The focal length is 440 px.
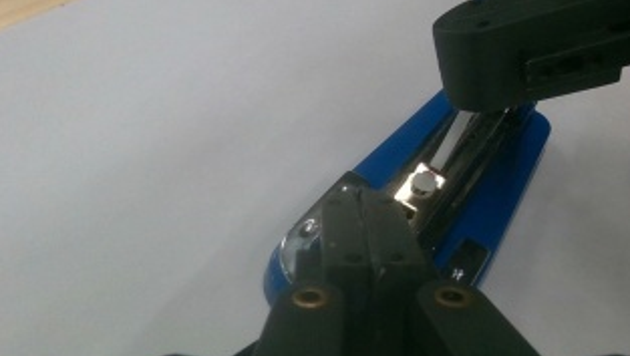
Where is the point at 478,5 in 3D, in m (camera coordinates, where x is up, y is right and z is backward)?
(0.043, 0.041, -0.111)

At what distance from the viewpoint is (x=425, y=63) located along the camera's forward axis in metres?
0.227

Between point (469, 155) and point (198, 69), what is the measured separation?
0.136m

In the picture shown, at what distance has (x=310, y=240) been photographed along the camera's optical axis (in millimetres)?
113

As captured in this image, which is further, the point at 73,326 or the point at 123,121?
the point at 123,121

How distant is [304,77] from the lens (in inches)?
8.37

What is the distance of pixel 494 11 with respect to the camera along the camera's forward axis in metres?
0.104

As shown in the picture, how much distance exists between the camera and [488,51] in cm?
9.9

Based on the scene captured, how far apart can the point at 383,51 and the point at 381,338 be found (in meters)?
0.187

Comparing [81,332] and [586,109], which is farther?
[586,109]

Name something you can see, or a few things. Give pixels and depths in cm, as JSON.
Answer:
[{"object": "chrome magazine", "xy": [449, 157], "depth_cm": 12.9}]

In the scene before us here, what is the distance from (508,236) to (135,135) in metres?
0.149

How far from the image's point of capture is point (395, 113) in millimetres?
199

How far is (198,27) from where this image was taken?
235 millimetres

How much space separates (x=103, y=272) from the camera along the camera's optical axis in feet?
0.450

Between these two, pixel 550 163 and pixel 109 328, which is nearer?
pixel 109 328

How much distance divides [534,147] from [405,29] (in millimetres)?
112

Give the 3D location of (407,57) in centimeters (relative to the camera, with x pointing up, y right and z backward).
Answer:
(6.2, 4.8, -23.0)
